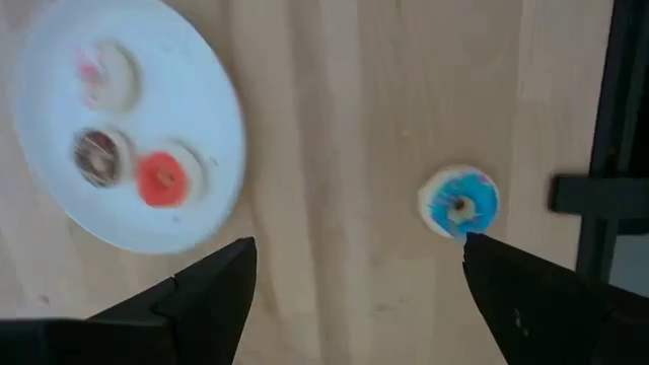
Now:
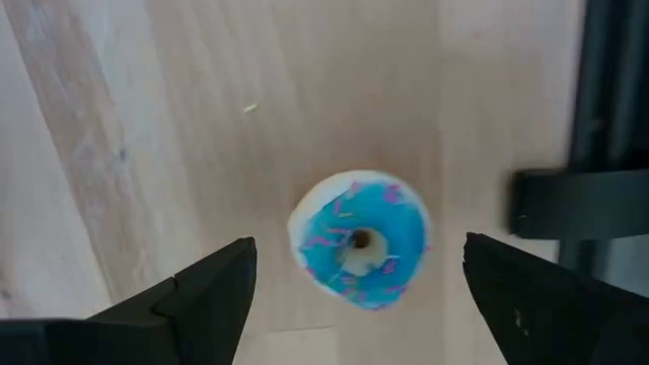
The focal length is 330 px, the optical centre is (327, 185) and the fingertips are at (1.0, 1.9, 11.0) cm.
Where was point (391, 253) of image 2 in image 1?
[477, 212]
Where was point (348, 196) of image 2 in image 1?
[458, 177]
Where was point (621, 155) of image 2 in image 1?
[624, 169]
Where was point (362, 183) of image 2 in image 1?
[465, 173]
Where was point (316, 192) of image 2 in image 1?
[438, 175]
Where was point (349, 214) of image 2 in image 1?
[457, 186]
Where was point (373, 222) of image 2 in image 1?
[470, 194]
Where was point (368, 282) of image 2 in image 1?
[463, 225]
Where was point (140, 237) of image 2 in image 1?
[333, 198]
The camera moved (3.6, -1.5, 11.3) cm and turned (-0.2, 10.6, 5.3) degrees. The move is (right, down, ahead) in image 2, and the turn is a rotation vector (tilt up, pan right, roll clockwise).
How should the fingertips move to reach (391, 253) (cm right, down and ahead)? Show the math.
Same point in image 1: (477, 212)
Lens distortion: small
Corrected for the turn = (477, 212) rotated by (0.2, -10.6, -5.3) degrees = (410, 199)
Parallax in y = 199 - 253 = -54 px
Pixels from centre = 199 - 185 = 14 px
Depth = (focal length * move down - pixels from centre * move ahead) / parallax = (330 * (-1.5) - 14 * 11.3) / (-54) = (-495 - 158.2) / (-54) = -653.2 / (-54) = 12.1 cm
Right of the camera = (x - centre x) * depth / focal length = (391 - 327) * 12.1 / 330 = 2.3 cm
Down from the camera = (y - centre y) * depth / focal length = (253 - 185) * 12.1 / 330 = 2.5 cm
From the fingertips = (right, down, depth) - fingertips = (2.3, 2.5, 12.1) - (1.0, 1.9, 11.0) = (1.3, 0.6, 1.1) cm
Would closing now pinch that exact spot? maybe
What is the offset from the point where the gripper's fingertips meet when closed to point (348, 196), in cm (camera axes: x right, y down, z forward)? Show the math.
Same point in image 1: (458, 177)
Lens distortion: small
Corrected for the turn = (458, 177) rotated by (0.2, -10.6, -5.3) degrees = (390, 168)
Parallax in x = 390 - 348 = 42 px
Pixels from centre = 390 - 327 = 63 px
Depth = (focal length * move right - pixels from centre * move ahead) / parallax = (330 * 3.6 - 63 * 11.3) / 42 = (1188 - 711.9) / 42 = 476.1 / 42 = 11.3 cm
Right of the camera = (x - centre x) * depth / focal length = (348 - 327) * 11.3 / 330 = 0.7 cm
Down from the camera = (y - centre y) * depth / focal length = (196 - 185) * 11.3 / 330 = 0.4 cm
From the fingertips = (right, down, depth) - fingertips = (0.7, 0.4, 11.3) - (1.0, 1.9, 11.0) = (-0.3, -1.5, 0.3) cm
Would closing now pinch that exact spot? maybe
